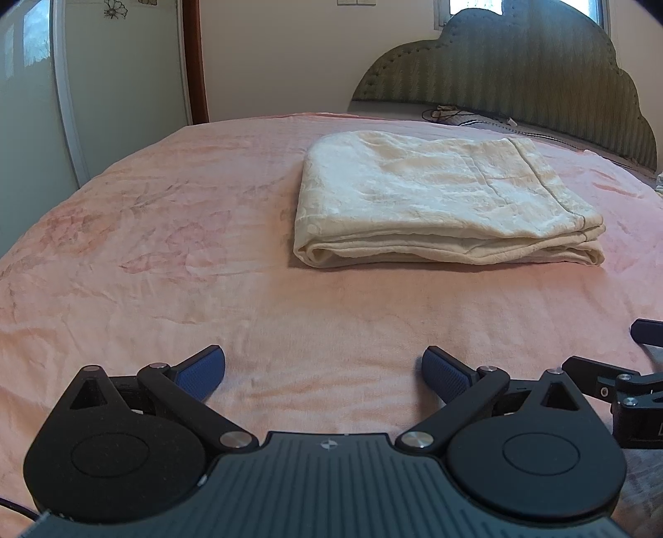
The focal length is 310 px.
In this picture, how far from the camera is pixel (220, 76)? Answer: approx. 48.8 inches
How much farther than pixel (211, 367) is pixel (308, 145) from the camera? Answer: approx. 12.9 inches
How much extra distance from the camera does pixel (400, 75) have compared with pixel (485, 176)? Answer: approx. 35.7 inches
